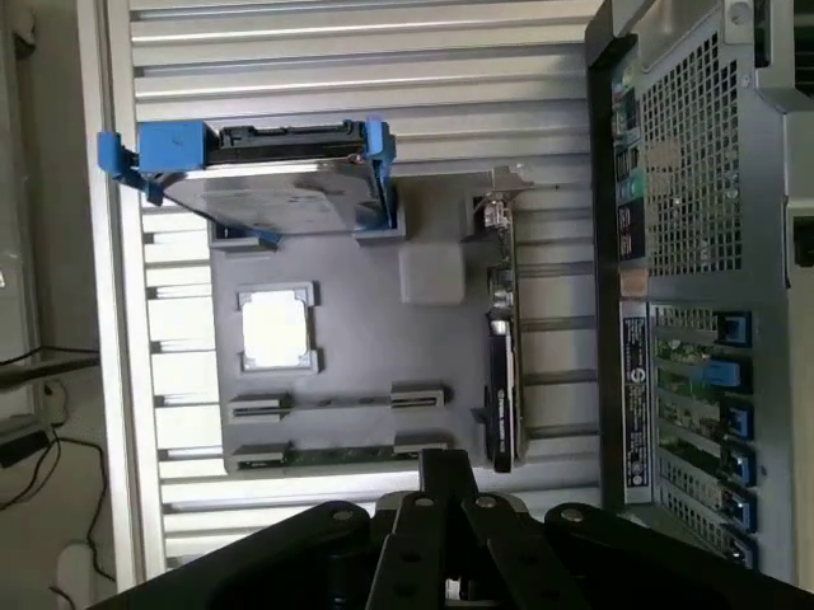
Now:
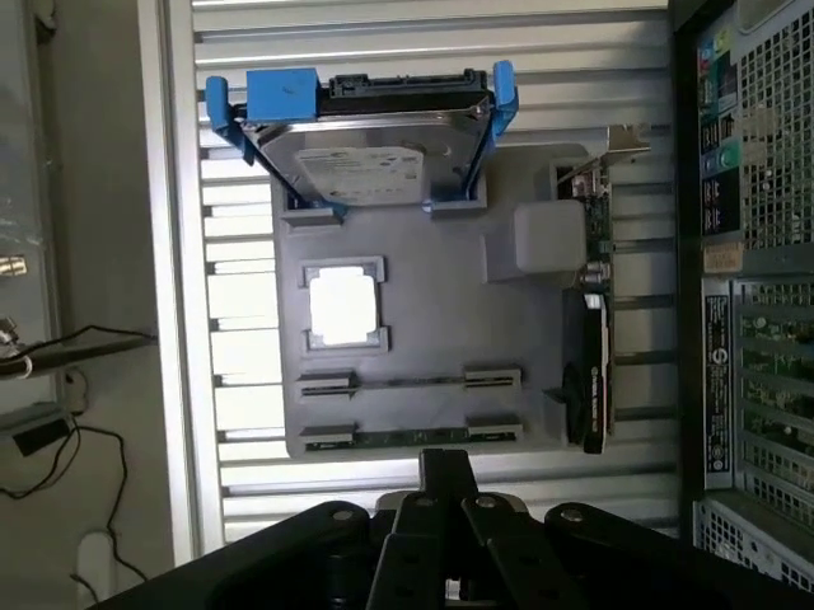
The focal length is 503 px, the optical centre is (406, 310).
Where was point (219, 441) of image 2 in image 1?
[160, 459]
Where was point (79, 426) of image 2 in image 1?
[59, 437]
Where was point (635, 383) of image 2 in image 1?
[560, 401]
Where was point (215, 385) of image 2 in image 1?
[156, 405]
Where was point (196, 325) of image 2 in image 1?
[138, 348]
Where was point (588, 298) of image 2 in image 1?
[495, 324]
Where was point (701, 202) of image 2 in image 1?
[617, 228]
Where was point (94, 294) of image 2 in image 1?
[74, 306]
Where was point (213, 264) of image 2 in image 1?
[154, 289]
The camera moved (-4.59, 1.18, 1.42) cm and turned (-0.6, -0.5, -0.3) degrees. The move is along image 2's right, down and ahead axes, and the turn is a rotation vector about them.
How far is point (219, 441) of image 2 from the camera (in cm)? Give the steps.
In image 1: (160, 459)
Lens distortion: small
Corrected for the turn = (160, 459) rotated by (0.6, 0.5, 0.3) degrees = (165, 451)
Parallax in x = 165 - 219 = -54 px
Pixels from centre = 165 - 406 = -241 px
Depth = (focal length * move right - pixels from centre * move ahead) / parallax = (503 * (-4.59) - (-241) * 1.42) / (-54) = (-2308.77 - (-342.22)) / (-54) = -1966.55 / (-54) = 36.4 cm
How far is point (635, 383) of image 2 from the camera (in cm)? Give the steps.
In image 1: (560, 401)
Lens distortion: small
Corrected for the turn = (560, 401) rotated by (0.6, 0.5, 0.3) degrees = (564, 397)
Parallax in x = 564 - 635 = -71 px
Pixels from centre = 564 - 406 = 158 px
Depth = (focal length * move right - pixels from centre * move ahead) / parallax = (503 * (-4.59) - 158 * 1.42) / (-71) = (-2308.77 - 224.36) / (-71) = -2533.13 / (-71) = 35.7 cm
